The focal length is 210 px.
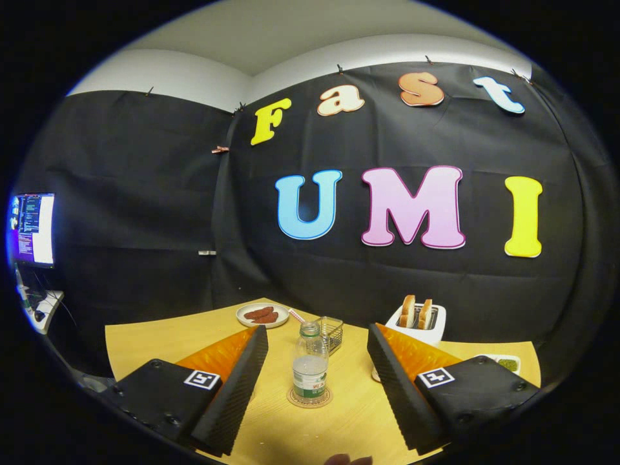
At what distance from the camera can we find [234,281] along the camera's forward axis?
3.697ft

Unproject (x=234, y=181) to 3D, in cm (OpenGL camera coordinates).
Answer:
(-44.6, 34.6, -116.7)

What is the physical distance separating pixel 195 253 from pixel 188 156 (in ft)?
2.287

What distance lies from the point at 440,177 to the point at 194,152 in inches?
53.16

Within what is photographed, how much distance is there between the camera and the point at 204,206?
1185 mm

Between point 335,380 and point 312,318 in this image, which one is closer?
point 335,380

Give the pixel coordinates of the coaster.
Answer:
(319,403)

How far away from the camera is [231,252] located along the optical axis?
114.0 centimetres

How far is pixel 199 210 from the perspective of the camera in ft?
3.811

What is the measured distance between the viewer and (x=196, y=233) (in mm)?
1137

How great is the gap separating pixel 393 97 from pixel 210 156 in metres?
1.148

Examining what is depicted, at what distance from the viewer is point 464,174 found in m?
0.520

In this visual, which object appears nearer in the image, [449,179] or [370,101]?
[449,179]

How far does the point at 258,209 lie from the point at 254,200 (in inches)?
2.79

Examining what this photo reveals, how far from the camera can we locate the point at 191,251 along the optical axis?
1105mm

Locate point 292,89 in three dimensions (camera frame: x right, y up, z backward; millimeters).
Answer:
(-124, 1027, -1028)

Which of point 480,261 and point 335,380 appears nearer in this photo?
point 335,380

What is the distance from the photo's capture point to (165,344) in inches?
16.44
